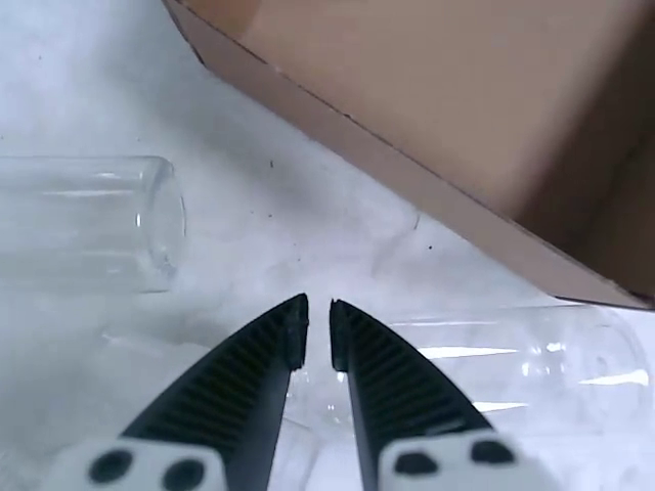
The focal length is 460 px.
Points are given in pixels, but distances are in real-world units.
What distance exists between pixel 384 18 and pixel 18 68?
0.129 meters

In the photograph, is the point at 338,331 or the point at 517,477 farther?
the point at 338,331

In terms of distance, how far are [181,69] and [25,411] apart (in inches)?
5.12

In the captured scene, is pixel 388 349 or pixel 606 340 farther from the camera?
pixel 606 340

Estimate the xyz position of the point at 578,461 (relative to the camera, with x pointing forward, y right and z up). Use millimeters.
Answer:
(169, 89, -79)

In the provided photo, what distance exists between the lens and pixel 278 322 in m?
0.123

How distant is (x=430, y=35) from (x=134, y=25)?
0.344ft

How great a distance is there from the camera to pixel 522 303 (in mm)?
170

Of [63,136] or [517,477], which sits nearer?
[517,477]

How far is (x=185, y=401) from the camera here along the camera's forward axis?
0.305ft

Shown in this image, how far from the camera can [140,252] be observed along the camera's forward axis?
0.528ft

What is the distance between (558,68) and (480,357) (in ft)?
0.362

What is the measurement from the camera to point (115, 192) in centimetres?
16.0

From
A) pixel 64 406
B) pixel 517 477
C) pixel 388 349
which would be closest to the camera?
pixel 517 477

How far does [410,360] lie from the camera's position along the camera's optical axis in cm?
10.8

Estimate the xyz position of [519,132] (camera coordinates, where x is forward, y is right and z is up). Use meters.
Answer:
(0.170, 0.067, 0.042)

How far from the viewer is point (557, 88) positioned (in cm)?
17.1

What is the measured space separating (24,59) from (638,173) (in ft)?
0.717

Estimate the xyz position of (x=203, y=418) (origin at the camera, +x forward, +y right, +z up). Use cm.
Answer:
(8.9, -2.6, -3.3)

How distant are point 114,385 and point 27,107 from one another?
0.329ft

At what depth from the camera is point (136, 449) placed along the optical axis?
0.077 meters

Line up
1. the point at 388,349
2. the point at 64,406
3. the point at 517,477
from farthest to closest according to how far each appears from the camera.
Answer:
the point at 64,406 > the point at 388,349 > the point at 517,477

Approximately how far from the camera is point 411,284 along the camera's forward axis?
168mm
